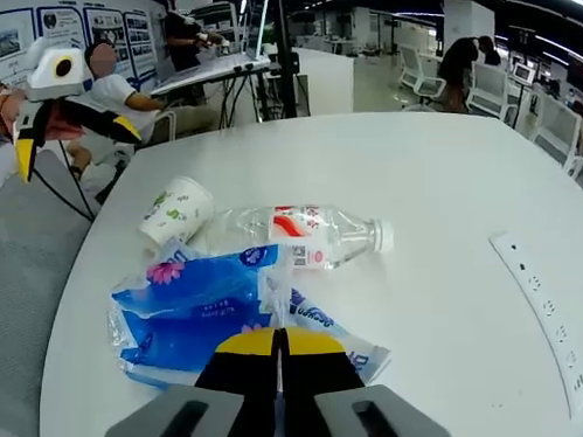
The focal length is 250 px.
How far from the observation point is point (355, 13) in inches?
148.96

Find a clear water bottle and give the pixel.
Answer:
(314, 236)

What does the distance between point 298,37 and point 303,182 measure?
5.395 m

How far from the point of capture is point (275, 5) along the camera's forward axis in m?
0.440

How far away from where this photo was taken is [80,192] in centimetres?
31.2

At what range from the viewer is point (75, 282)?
0.230 meters

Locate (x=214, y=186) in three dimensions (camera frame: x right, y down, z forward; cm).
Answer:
(-11.8, -5.0, 36.6)

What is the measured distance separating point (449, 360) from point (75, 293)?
0.421 m

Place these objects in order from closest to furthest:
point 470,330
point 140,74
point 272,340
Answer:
point 272,340, point 470,330, point 140,74

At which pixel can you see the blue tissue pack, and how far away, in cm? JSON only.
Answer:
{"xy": [195, 312], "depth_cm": 13.9}

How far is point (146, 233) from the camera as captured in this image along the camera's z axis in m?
0.223

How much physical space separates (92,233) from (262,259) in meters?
0.330

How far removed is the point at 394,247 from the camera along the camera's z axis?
0.845 feet

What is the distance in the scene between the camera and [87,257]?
0.862 ft

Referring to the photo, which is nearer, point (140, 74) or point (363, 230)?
point (363, 230)

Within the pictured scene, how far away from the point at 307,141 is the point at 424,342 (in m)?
0.391

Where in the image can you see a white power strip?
[542, 312]

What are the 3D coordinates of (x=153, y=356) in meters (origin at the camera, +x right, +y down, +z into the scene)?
(-0.091, 0.094, 0.128)

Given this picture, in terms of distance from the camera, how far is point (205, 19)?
339.9cm

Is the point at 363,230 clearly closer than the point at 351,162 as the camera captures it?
Yes
